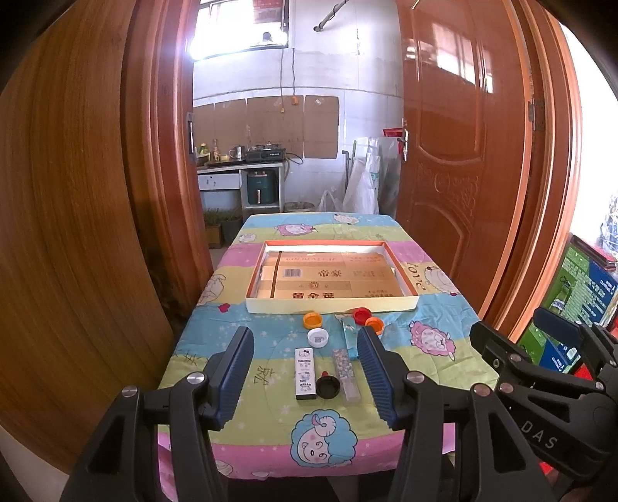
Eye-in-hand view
1. Tell me the distance between the camera and the black cap located at (x=327, y=387). Answer in a sentence.
It's roughly 26.7 centimetres from the lens.
2. Tell me the distance between the camera and the red cap located at (x=362, y=315). Answer in a sentence.
It's roughly 38.1 centimetres from the lens.
3. Tell me the distance between the camera and point (x=385, y=314). Answer in a sentence.
It's roughly 38.2 centimetres from the lens.
4. Tell me the distance between the camera and the white cap located at (x=318, y=338). Answer in a sentence.
It's roughly 34.5 centimetres from the lens.
5. Tell me the distance between the camera and the shallow cardboard tray located at (x=331, y=307). Answer in a sentence.
It's roughly 38.6 centimetres from the lens.
6. Tell me the distance between the camera and the kitchen counter located at (x=240, y=170). Answer in a sentence.
It's roughly 171.0 centimetres from the lens.
